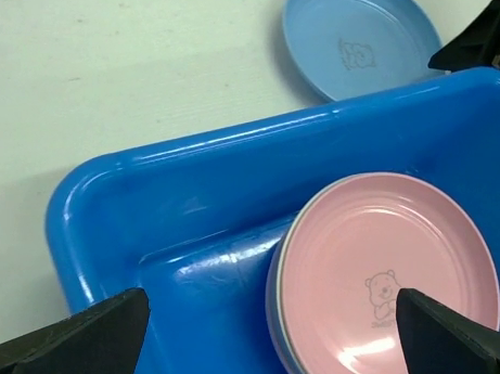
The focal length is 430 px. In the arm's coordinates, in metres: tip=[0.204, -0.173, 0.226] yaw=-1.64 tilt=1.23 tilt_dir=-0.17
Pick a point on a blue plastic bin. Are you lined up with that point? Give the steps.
Blue plastic bin: pixel (181, 219)
Where the gripper would land if lowered vertically: (212, 351)
Gap right in the picture: about -0.034 m
Gap up in the picture: about 0.093 m
Picture right, in the arm's axes = (cos(yaw), sin(yaw)) = (cos(-1.64), sin(-1.64)) = (-0.069, -0.998)
Picture up, in the arm's axes = (-sin(yaw), cos(yaw)) = (0.998, -0.069)
Move = gap right * picture right + gap up * picture up = -0.034 * (-0.069, -0.998) + 0.093 * (0.998, -0.069) = (0.095, 0.028) m
Target = tip + move = (0.204, -0.173) + (0.095, 0.028) = (0.299, -0.145) m
Distance to move = sqrt(0.095^2 + 0.028^2) = 0.099 m
Lined up (within 0.02 m)? 0.099 >= 0.02, so no
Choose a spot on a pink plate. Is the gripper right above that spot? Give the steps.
Pink plate: pixel (376, 233)
Where the gripper would land if lowered vertically: (212, 351)
Gap right in the picture: about 0.127 m
Gap up in the picture: about 0.096 m
Picture right, in the arm's axes = (cos(yaw), sin(yaw)) = (cos(-1.64), sin(-1.64)) = (-0.069, -0.998)
Picture up, in the arm's axes = (-sin(yaw), cos(yaw)) = (0.998, -0.069)
Move = gap right * picture right + gap up * picture up = 0.127 * (-0.069, -0.998) + 0.096 * (0.998, -0.069) = (0.087, -0.133) m
Target = tip + move = (0.204, -0.173) + (0.087, -0.133) = (0.291, -0.306) m
Distance to move = sqrt(0.087^2 + (-0.133)^2) = 0.159 m
Lined up (within 0.02 m)? 0.159 >= 0.02, so no
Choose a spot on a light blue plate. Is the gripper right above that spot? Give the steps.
Light blue plate: pixel (360, 38)
Where the gripper would land if lowered vertically: (212, 351)
Gap right in the picture: about 0.150 m
Gap up in the picture: about 0.359 m
Picture right, in the arm's axes = (cos(yaw), sin(yaw)) = (cos(-1.64), sin(-1.64)) = (-0.069, -0.998)
Picture up, in the arm's axes = (-sin(yaw), cos(yaw)) = (0.998, -0.069)
Move = gap right * picture right + gap up * picture up = 0.150 * (-0.069, -0.998) + 0.359 * (0.998, -0.069) = (0.348, -0.174) m
Target = tip + move = (0.204, -0.173) + (0.348, -0.174) = (0.552, -0.347) m
Distance to move = sqrt(0.348^2 + (-0.174)^2) = 0.389 m
Lined up (within 0.02 m)? 0.389 >= 0.02, so no
